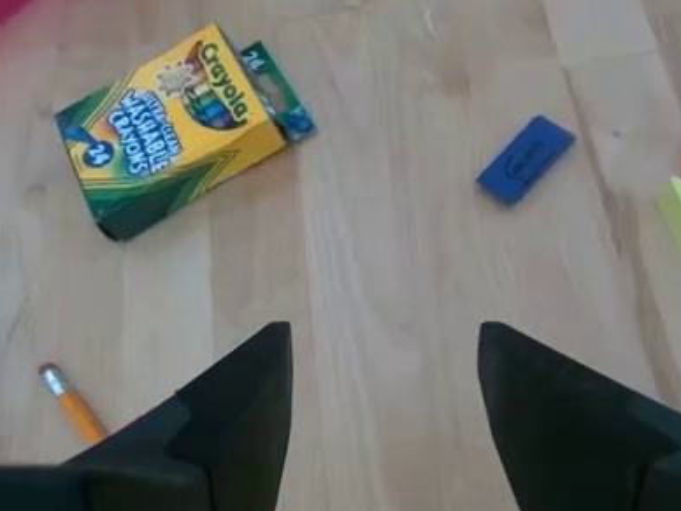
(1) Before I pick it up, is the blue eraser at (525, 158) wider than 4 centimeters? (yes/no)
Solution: no
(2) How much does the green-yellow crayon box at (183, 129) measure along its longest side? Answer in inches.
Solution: 4.5 inches
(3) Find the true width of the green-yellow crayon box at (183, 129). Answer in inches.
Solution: 2.9 inches
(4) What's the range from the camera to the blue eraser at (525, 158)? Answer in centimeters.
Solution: 25.8 centimeters
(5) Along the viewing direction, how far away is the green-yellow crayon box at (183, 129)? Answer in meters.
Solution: 0.269 meters
